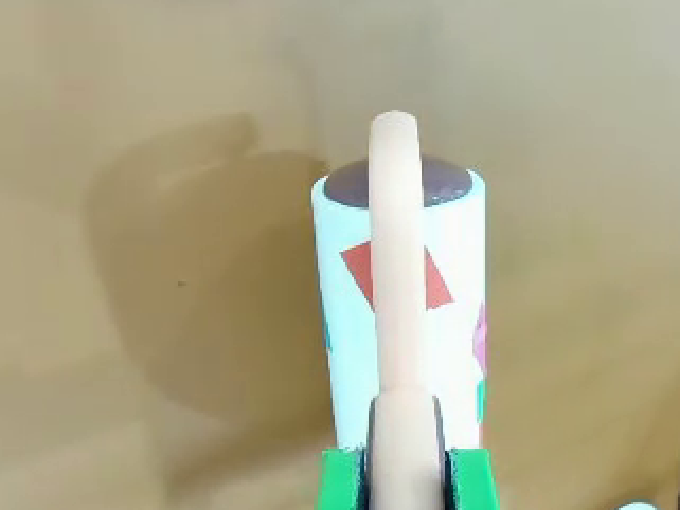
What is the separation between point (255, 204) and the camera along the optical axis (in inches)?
9.17

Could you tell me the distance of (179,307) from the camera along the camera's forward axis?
22.9 centimetres

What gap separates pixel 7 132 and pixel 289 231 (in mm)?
91

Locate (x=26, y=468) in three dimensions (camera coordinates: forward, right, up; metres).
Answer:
(0.215, -0.097, -0.064)

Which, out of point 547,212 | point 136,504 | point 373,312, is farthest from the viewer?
point 547,212

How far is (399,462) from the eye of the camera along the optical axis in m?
0.136

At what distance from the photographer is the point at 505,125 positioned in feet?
0.886

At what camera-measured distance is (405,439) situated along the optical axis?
0.461ft

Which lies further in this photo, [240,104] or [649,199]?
[649,199]

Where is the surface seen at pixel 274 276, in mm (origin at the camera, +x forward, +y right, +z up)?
(242, -21, -7)

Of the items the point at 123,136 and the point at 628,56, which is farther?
the point at 628,56

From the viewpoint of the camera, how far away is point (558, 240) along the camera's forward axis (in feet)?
0.974

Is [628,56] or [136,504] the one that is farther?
[628,56]

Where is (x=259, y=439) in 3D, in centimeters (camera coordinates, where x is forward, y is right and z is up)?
(25.3, -2.8, -6.2)

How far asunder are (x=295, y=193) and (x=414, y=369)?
0.100m

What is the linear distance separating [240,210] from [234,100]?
33mm

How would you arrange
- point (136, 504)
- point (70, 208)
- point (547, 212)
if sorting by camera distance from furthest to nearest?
point (547, 212) → point (136, 504) → point (70, 208)

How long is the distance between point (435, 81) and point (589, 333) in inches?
5.40

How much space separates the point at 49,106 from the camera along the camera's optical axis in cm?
19.7

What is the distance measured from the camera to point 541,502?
0.332m

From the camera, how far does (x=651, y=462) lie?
0.370m

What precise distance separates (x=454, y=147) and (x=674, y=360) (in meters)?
0.183

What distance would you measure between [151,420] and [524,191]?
0.515ft
